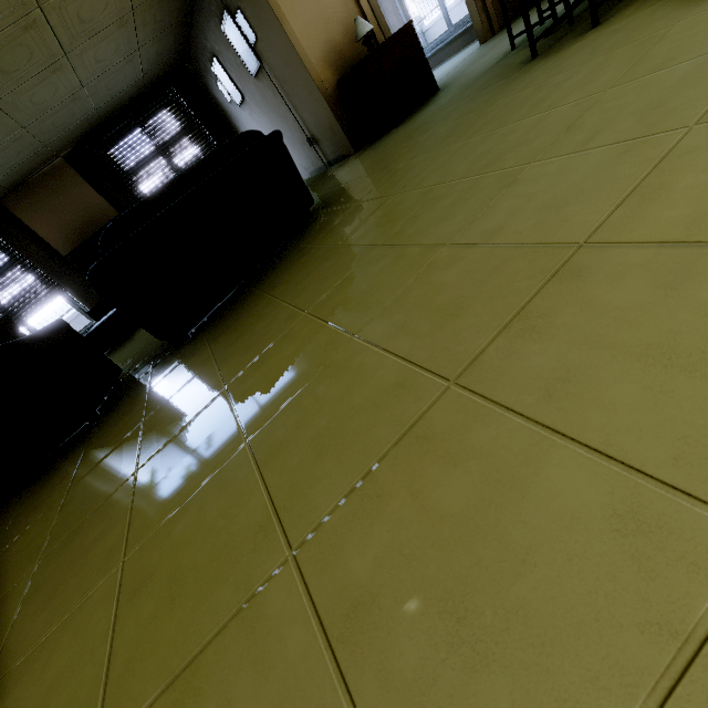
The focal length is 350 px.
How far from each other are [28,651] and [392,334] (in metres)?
1.42

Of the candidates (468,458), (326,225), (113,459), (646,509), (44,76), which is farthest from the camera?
(44,76)

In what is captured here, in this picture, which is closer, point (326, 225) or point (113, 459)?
point (113, 459)

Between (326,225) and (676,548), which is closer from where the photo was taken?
(676,548)

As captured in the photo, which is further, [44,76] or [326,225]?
[44,76]

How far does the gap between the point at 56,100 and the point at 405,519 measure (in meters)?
7.12

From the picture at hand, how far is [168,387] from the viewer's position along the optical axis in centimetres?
213

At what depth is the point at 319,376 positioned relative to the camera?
118cm

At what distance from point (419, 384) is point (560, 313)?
1.13ft

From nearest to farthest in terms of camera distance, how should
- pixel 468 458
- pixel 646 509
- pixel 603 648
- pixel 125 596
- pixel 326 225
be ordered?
pixel 603 648
pixel 646 509
pixel 468 458
pixel 125 596
pixel 326 225

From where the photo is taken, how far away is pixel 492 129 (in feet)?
6.59

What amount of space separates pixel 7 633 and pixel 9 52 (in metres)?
5.25

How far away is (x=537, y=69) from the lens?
2.41m

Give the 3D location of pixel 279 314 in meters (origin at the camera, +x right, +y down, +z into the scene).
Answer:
(-0.40, -0.21, 1.89)

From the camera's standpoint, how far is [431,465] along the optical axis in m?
0.69

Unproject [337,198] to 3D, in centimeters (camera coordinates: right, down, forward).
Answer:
(-15, -146, 332)

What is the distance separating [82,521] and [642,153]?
7.79 feet

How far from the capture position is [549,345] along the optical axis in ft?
2.38

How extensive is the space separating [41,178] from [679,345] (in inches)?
359

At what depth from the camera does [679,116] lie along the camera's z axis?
1033mm

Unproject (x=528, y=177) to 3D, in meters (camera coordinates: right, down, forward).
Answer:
(0.65, -0.66, 1.33)

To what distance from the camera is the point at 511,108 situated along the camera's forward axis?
2088 millimetres

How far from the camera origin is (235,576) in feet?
2.55
